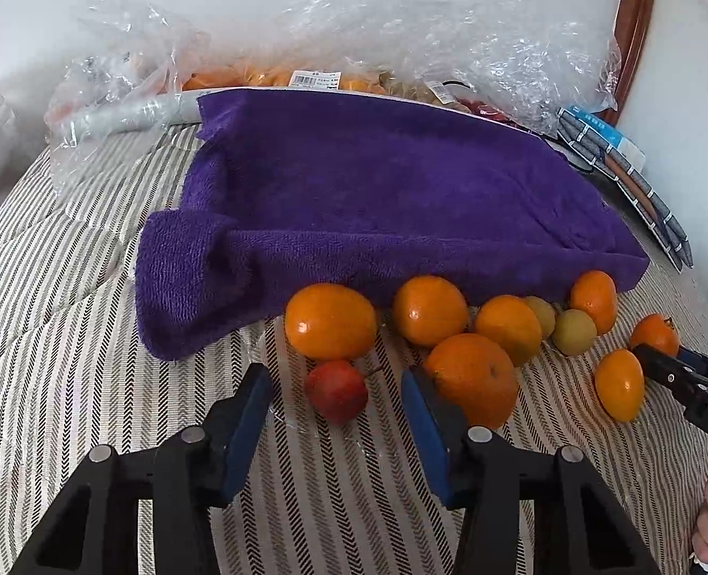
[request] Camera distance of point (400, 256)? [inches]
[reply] Estimated at 5.4 in.
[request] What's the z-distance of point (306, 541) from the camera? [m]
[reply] Around 0.084 m.
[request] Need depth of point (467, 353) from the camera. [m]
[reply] Roughly 0.114 m.
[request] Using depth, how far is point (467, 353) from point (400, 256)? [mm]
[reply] It's about 49 mm.
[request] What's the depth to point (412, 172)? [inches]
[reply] Its depth is about 9.4 in.
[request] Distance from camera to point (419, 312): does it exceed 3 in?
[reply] Yes.
